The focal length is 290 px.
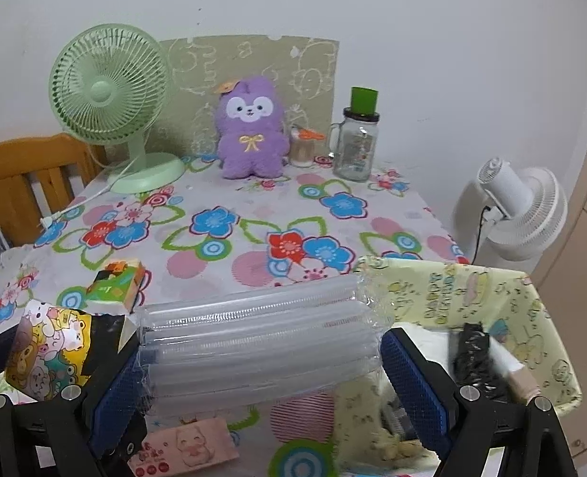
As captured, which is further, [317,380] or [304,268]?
[304,268]

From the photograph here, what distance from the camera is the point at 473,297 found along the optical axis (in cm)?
24.3

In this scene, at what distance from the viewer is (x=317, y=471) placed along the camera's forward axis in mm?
173

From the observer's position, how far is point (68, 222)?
404mm

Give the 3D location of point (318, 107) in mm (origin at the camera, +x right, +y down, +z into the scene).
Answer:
(60, -296, 621)

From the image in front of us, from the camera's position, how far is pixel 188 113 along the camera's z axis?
1.945ft

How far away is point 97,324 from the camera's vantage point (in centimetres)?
10.4

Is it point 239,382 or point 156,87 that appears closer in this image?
point 239,382

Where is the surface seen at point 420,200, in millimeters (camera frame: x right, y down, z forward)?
(251, -75, 541)

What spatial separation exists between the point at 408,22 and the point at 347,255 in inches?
22.21

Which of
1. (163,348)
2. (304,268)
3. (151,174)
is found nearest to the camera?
(163,348)

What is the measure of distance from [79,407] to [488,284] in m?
0.306

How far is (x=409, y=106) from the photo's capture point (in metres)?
0.626

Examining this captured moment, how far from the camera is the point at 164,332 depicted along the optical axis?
95mm

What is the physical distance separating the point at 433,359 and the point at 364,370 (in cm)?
17.1

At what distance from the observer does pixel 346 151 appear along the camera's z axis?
1.794 feet

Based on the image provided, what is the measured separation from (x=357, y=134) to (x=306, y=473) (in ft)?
1.721
